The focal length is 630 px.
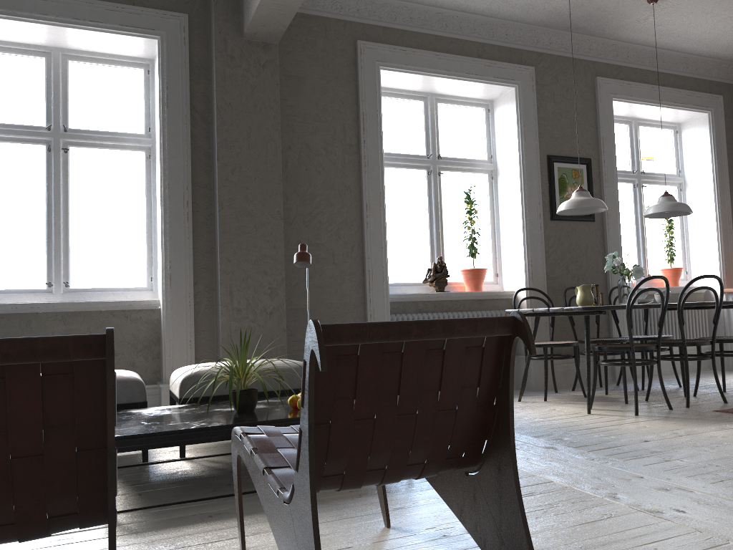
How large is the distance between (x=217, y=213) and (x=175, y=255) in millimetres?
422

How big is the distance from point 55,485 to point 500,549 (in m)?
0.99

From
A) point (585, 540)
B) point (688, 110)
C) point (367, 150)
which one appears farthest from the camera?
point (688, 110)

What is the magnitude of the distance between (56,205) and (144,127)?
87cm

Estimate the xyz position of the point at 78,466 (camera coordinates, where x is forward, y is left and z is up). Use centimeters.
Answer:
(118, 58, -35)

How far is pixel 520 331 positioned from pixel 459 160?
4.72 meters

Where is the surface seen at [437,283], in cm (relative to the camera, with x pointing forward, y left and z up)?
(558, -38, -7)

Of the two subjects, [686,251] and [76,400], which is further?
[686,251]

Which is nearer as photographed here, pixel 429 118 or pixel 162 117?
pixel 162 117

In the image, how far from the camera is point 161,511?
2433mm

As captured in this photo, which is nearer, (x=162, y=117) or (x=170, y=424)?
(x=170, y=424)

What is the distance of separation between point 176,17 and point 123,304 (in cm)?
211

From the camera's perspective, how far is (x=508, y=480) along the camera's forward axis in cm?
149

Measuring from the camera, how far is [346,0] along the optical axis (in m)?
5.12

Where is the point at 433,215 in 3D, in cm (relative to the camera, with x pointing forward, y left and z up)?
(582, -36, 55)

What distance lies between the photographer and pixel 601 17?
18.6 feet

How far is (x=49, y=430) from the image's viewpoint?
44.9 inches

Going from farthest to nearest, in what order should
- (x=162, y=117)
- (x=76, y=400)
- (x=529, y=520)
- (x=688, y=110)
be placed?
(x=688, y=110)
(x=162, y=117)
(x=529, y=520)
(x=76, y=400)

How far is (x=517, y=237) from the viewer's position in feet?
19.1

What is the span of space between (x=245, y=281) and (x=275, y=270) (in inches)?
9.1

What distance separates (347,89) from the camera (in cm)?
514

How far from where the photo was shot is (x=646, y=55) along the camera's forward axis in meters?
6.47

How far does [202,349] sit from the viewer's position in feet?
14.9
